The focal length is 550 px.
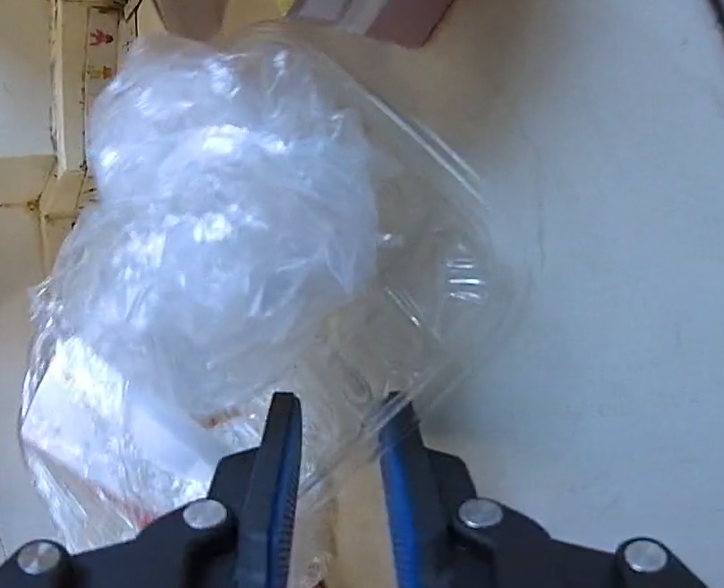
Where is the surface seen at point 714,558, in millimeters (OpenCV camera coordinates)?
(67, 51, 79)

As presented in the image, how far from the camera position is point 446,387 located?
0.126 meters

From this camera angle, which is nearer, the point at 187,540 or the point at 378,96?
the point at 187,540

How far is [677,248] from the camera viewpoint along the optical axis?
82 millimetres

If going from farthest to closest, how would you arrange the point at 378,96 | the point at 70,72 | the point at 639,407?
the point at 70,72
the point at 378,96
the point at 639,407

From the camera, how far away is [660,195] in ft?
0.271

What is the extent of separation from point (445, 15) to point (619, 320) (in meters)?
0.074

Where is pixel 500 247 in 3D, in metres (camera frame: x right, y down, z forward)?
(0.028, -0.009, 0.110)

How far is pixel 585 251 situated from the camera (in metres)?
0.095

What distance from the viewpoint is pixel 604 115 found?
88mm

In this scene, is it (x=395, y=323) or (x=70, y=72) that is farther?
(x=70, y=72)

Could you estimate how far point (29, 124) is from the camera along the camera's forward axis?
0.764ft

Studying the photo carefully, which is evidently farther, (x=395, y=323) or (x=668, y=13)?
(x=395, y=323)

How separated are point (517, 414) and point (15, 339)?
301mm

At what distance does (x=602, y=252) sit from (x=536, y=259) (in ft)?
0.048

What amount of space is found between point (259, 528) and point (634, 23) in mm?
104

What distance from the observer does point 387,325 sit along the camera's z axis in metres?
0.137

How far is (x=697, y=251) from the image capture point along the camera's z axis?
7.9 cm

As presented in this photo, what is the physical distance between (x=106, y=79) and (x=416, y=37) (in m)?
0.206

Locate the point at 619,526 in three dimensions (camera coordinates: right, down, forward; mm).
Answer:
(52, 48, 95)

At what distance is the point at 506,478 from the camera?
0.116 metres

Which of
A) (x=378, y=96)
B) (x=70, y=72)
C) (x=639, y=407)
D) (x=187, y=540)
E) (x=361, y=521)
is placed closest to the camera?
(x=187, y=540)
